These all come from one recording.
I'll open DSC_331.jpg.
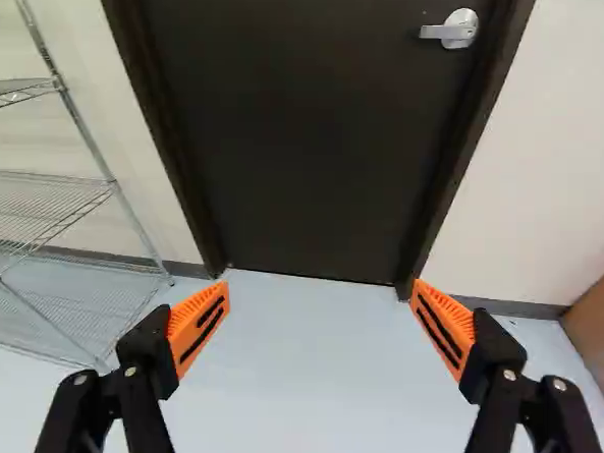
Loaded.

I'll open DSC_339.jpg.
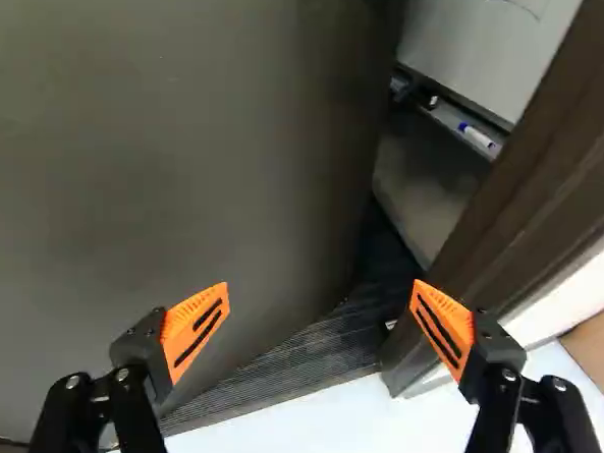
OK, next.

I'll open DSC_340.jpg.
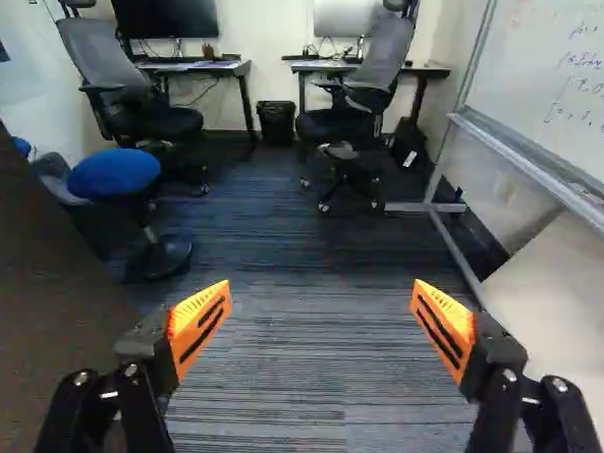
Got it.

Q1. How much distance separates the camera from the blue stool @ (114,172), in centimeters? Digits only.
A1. 94.4

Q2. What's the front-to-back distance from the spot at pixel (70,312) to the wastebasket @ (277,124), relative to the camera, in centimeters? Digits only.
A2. 190.0

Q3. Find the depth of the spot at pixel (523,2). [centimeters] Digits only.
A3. 77.6

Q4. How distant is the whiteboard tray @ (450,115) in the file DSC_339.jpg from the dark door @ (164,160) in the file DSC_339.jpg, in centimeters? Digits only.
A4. 76.0

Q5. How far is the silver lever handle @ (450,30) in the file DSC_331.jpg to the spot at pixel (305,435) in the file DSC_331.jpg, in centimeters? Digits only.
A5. 114.9

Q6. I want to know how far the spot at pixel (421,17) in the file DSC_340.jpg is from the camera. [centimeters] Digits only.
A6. 203.0

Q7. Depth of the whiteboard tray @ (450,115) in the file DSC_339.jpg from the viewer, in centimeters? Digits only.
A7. 70.1

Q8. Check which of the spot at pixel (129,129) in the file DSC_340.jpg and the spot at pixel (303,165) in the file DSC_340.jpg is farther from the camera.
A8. spot at pixel (303,165) in the file DSC_340.jpg

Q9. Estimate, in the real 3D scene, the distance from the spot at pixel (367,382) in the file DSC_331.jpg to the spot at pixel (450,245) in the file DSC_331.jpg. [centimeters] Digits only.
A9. 57.7

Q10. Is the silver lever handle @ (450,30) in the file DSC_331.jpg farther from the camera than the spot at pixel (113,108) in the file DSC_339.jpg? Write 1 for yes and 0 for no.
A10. 1

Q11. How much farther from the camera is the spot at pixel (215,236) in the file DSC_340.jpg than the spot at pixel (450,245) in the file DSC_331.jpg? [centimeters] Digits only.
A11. 65.1

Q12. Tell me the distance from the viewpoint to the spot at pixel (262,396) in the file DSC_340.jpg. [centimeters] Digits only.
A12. 85.0

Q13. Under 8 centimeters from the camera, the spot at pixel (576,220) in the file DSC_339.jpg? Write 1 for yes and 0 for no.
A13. 0

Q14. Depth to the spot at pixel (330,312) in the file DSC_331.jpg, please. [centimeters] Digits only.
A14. 104.6

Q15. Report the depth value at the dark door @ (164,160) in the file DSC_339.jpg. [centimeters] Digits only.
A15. 33.4

